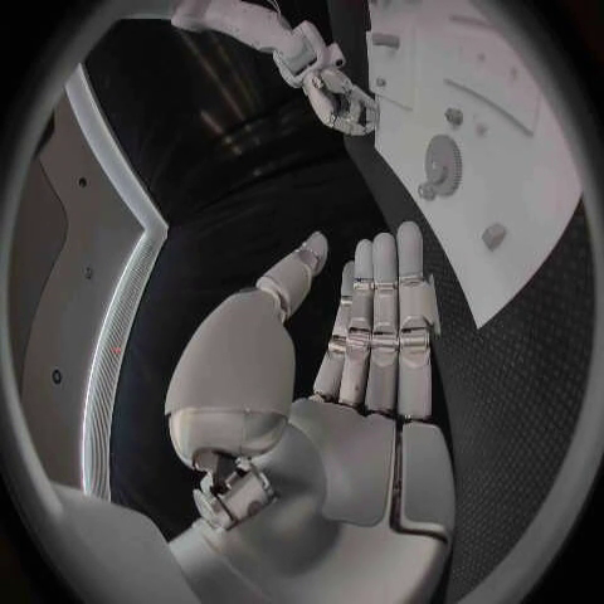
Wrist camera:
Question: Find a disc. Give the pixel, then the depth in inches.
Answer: (443,162), 5.3 inches

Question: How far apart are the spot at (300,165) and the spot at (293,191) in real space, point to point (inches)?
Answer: 12.9 inches.

